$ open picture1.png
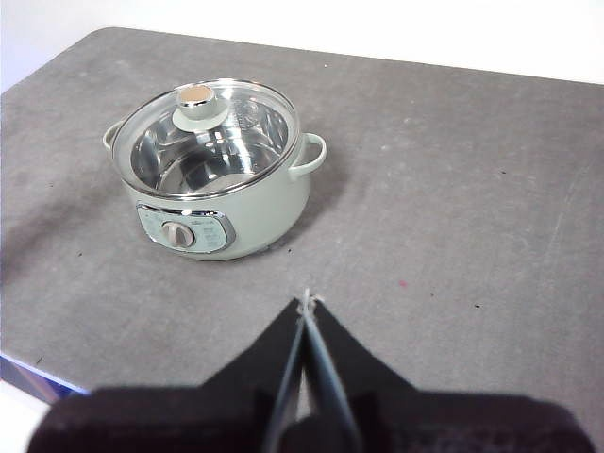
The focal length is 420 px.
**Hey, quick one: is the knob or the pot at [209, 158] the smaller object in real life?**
the knob

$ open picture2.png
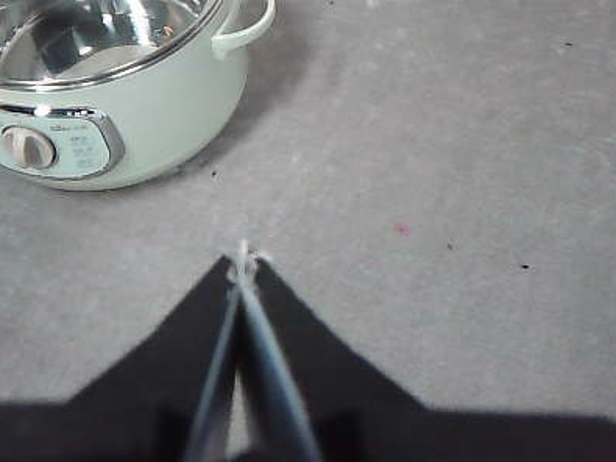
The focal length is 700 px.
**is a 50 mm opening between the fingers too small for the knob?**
no

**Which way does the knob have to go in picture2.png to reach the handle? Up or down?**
up

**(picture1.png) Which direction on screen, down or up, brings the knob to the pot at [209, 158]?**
up

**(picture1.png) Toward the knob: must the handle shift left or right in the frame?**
left

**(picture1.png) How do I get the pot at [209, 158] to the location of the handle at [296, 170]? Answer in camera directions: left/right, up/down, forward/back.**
right by 133 mm; down by 33 mm; back by 116 mm

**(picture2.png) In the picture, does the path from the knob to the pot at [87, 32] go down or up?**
up

